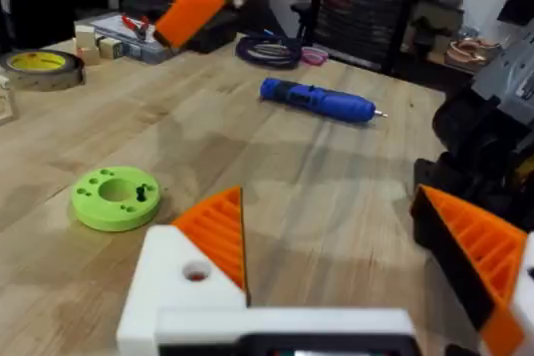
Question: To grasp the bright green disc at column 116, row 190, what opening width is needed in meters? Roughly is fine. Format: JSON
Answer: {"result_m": 0.09}

